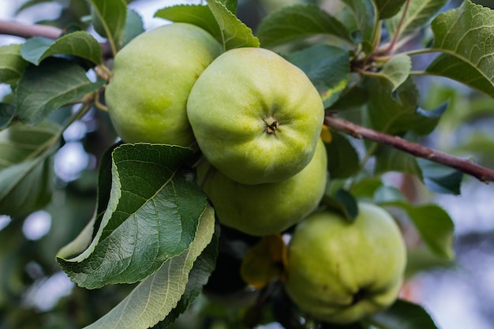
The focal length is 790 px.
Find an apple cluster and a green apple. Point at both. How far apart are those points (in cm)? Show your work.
Apple cluster: pixel (257, 160), depth ≈ 40.4 cm
Green apple: pixel (255, 116), depth ≈ 40.6 cm
Gap across the image ≈ 2.3 cm
Depth gap = 40.6 - 40.4 = 0.2 cm
Distance = sqrt(gap across the image^2 + depth gap^2) = sqrt(2.3^2 + 0.2^2) = 2.3 cm
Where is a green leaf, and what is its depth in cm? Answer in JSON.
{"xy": [141, 218], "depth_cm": 40.4}
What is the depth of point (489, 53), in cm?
46.3
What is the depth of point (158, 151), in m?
0.416
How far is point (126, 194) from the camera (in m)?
0.401
